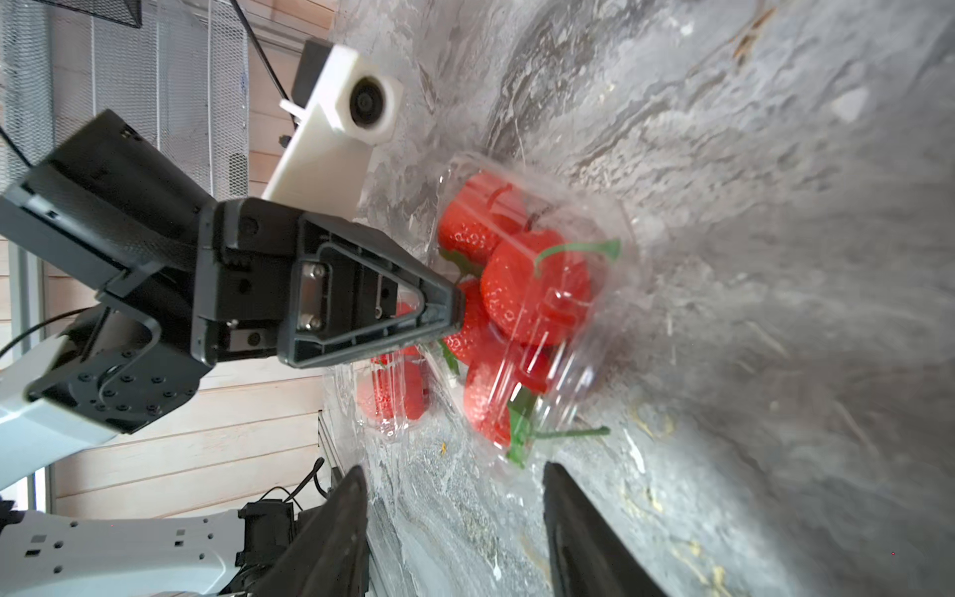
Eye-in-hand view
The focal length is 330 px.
1. Tell me how the hand must move, in its own frame, to be at the red strawberry seen at (469, 214).
right: 0.003 m, then up: 0.054 m, then forward: 0.072 m
